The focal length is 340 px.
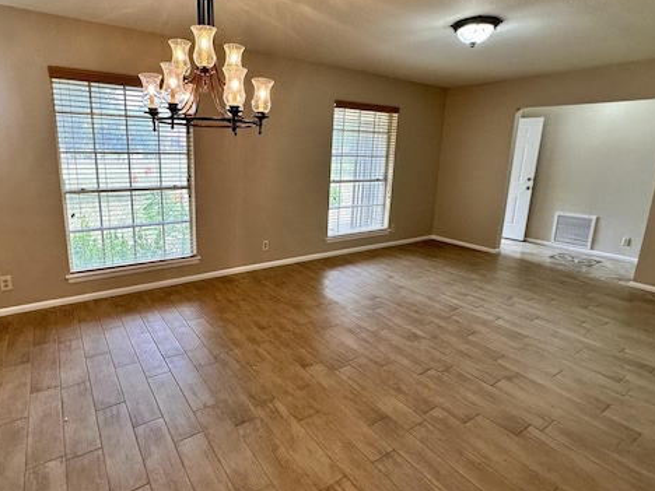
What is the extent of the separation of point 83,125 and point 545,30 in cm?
408

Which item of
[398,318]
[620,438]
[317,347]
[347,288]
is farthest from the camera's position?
[347,288]

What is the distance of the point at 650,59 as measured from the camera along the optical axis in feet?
13.3

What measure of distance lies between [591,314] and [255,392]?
130 inches

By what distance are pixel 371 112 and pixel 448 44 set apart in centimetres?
164

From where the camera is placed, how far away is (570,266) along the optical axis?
5.24 m

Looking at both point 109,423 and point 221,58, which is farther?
point 221,58

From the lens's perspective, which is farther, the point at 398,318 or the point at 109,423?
the point at 398,318

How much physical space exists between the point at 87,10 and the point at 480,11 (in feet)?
9.98

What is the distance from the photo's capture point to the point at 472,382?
2.45 metres

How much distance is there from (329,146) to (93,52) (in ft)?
9.14

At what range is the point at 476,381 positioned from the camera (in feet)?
8.08

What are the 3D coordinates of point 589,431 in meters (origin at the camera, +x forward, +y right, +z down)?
(2.13, 1.38, 0.99)

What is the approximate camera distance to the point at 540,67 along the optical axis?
4.41 metres

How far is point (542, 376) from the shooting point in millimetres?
2587

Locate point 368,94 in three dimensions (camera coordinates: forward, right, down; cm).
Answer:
(478, 52, -212)

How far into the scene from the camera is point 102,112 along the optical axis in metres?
2.82

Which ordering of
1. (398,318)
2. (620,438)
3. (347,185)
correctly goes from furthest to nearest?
1. (347,185)
2. (398,318)
3. (620,438)

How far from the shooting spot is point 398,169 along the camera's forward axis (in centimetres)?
553

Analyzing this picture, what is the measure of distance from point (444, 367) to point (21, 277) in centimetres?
351

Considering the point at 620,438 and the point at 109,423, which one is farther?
the point at 620,438

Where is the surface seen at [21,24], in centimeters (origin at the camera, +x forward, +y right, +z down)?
(232, -243, -176)

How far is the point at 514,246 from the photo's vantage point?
621 centimetres
